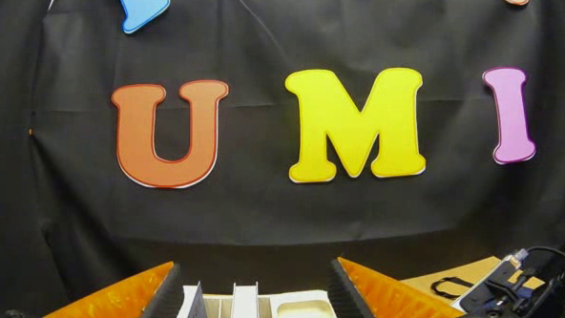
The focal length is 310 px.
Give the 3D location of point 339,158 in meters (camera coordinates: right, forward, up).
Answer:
(0.123, 0.647, 0.001)

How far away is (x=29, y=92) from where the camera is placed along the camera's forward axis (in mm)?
558

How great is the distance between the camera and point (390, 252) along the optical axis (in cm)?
70.1

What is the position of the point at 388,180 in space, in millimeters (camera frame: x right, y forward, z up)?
(245, 668, -58)

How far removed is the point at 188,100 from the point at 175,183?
8.40 inches

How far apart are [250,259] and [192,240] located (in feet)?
0.485

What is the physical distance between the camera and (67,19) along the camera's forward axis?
0.567 meters

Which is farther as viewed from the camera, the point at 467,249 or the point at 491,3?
the point at 467,249

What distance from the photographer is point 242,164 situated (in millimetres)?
652

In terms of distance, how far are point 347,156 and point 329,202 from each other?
12.5cm

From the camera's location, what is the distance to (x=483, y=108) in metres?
0.633

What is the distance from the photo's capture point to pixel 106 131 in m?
0.627

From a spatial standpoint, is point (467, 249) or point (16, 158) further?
point (467, 249)

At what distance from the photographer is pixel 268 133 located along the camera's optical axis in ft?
2.113

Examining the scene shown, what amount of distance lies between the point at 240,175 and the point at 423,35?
0.581 metres

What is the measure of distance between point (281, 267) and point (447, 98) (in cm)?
61.5

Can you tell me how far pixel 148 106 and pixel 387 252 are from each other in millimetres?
696

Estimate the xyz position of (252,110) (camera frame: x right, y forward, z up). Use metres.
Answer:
(-0.064, 0.635, 0.117)

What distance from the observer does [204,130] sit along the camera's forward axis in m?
0.636

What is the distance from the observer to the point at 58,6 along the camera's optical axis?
0.553 meters
